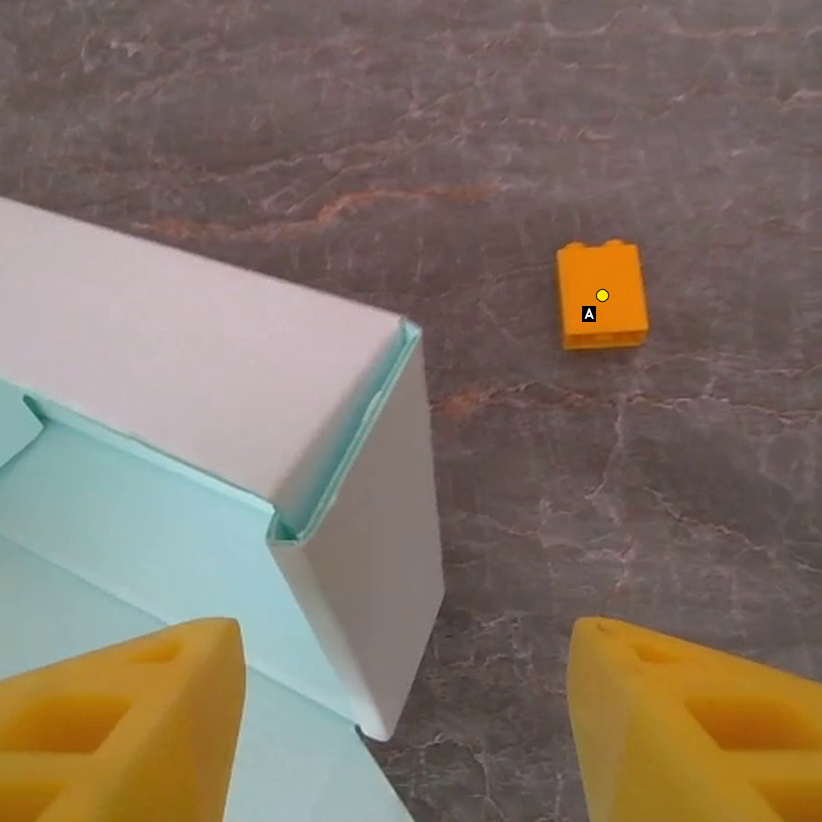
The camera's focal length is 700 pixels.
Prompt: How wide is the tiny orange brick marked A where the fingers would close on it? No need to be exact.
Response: about 3 centimeters

